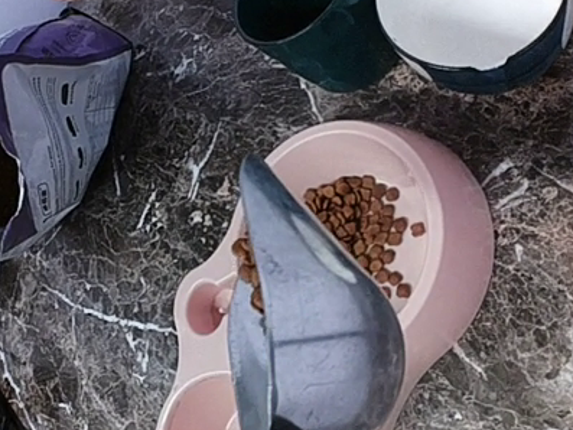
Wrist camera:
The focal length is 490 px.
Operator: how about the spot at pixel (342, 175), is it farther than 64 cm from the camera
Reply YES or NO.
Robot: NO
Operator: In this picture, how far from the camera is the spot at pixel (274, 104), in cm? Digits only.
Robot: 38.0
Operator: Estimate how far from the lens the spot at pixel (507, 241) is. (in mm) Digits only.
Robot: 255
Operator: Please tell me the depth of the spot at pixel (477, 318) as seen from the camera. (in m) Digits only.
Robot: 0.256
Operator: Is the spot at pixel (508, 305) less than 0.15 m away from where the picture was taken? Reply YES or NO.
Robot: NO
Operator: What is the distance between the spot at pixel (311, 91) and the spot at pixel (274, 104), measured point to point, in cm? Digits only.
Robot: 3.4
